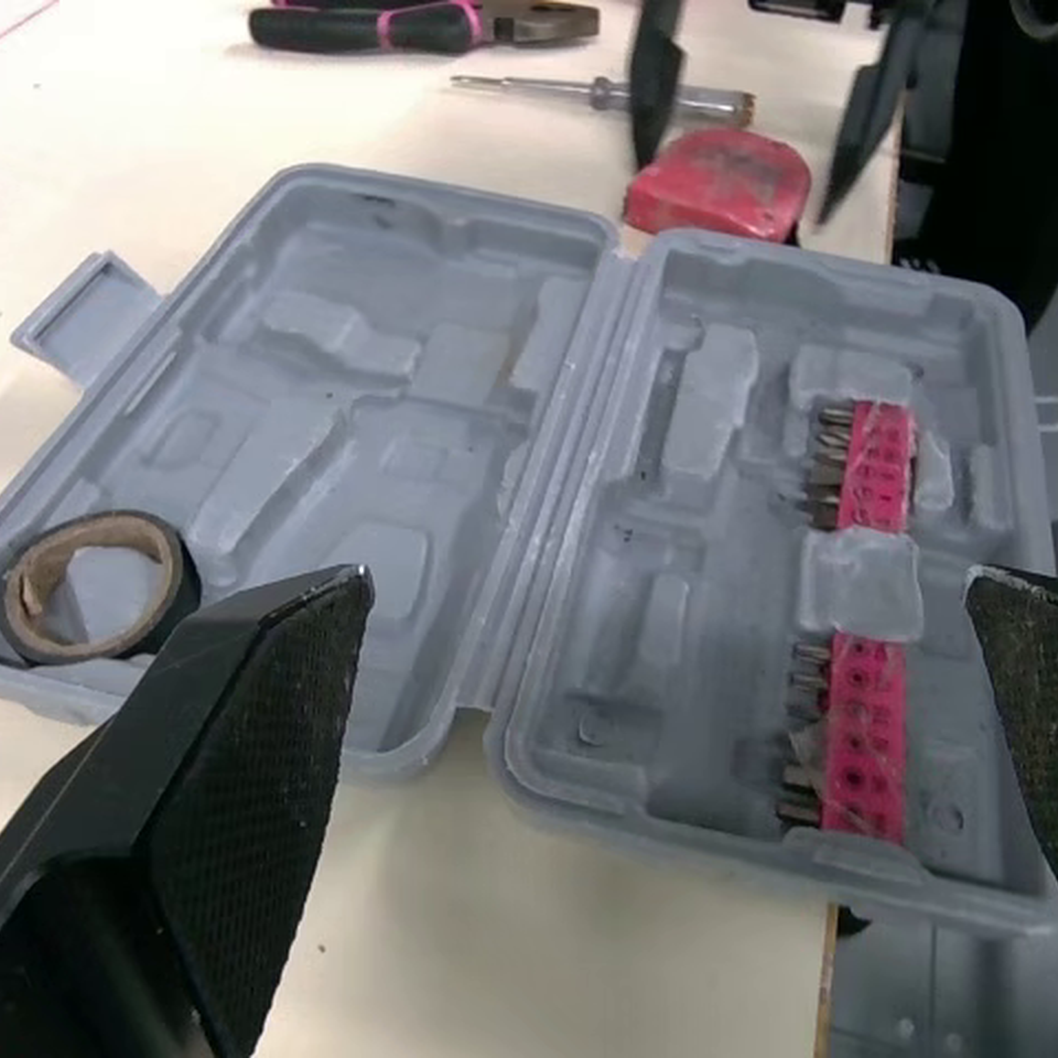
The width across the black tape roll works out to 4.2 cm.
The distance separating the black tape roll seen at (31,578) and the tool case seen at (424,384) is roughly 11.0 cm.
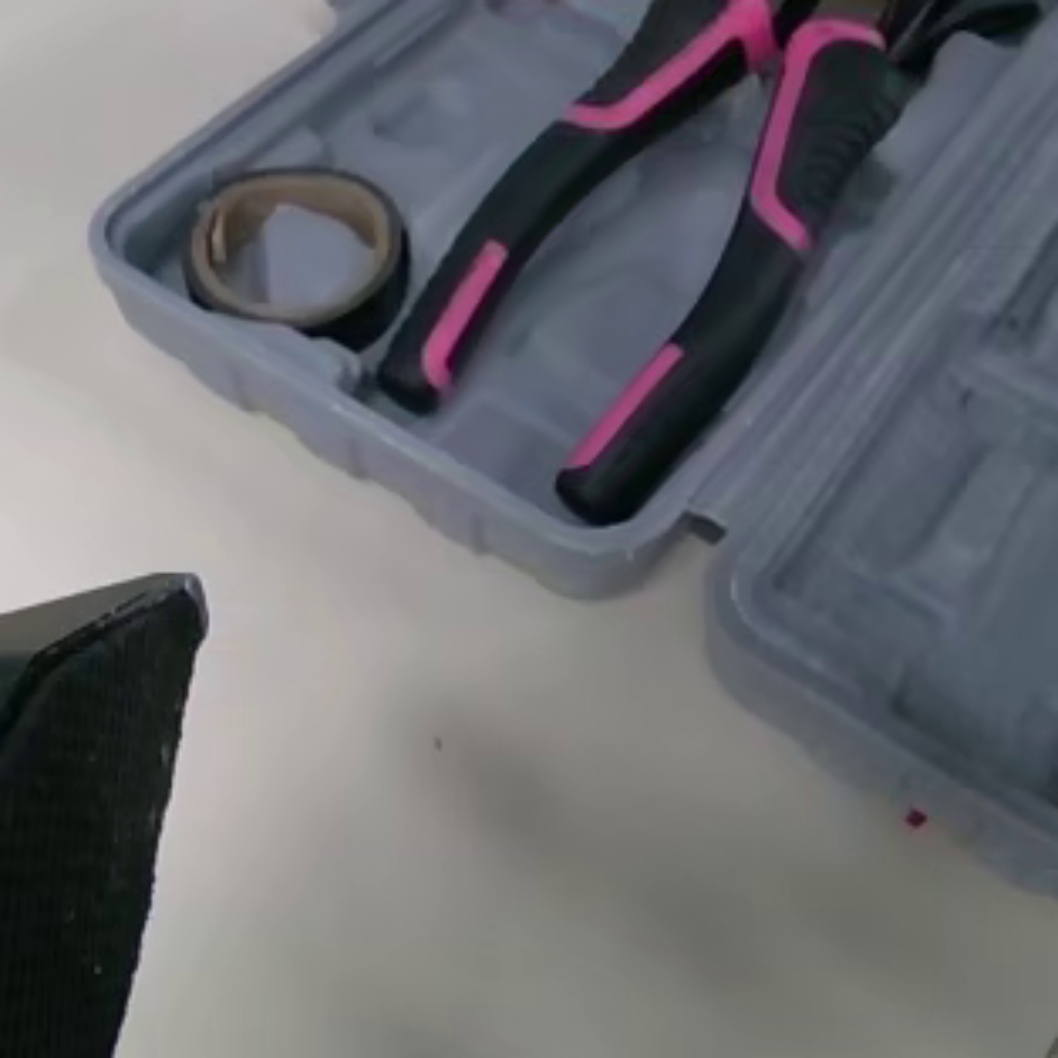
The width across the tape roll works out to 4.1 cm.
